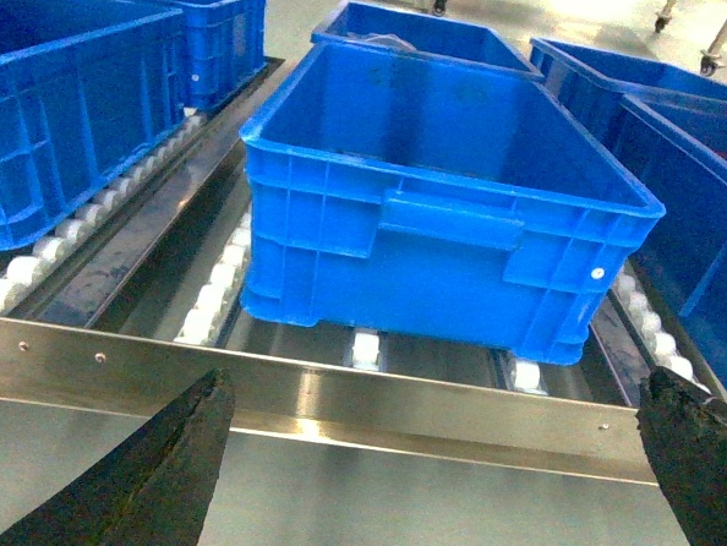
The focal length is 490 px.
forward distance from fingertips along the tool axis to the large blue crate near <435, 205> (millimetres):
246
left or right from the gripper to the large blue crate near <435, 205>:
right
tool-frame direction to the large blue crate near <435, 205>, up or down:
down
